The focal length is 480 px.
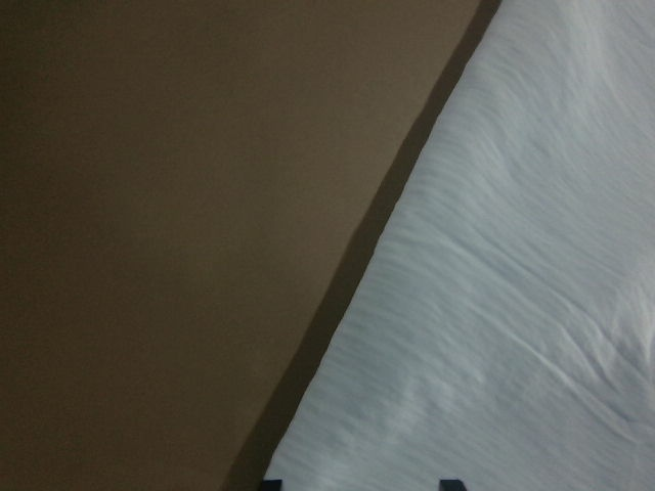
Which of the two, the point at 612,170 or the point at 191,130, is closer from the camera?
the point at 191,130

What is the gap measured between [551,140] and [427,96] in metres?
0.075

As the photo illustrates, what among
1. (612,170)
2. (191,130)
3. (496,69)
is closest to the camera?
(191,130)

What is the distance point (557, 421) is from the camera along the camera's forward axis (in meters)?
0.220

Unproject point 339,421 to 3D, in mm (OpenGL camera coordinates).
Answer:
(4, -65, -179)

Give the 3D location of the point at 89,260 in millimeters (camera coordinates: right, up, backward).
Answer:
(-77, -4, -154)

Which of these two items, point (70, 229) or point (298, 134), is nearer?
point (70, 229)

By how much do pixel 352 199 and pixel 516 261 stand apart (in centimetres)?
8.7

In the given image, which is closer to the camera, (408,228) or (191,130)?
(191,130)

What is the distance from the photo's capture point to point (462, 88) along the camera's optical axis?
0.223 meters

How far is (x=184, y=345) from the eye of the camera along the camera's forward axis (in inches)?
6.37

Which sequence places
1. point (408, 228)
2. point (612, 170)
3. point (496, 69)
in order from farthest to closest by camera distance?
point (612, 170), point (496, 69), point (408, 228)

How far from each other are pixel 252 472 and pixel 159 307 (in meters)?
0.066

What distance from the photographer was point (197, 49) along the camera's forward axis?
17.6 cm

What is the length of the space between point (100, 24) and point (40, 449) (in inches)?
5.50

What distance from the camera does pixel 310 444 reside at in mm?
174

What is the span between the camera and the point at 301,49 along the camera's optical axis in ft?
0.633

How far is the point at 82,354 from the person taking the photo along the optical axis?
150 millimetres

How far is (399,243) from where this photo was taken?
0.652 feet

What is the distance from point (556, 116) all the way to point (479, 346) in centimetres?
12.8

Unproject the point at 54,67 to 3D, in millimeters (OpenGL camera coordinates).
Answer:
(-90, 60, -156)

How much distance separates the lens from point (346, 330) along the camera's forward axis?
18.5cm
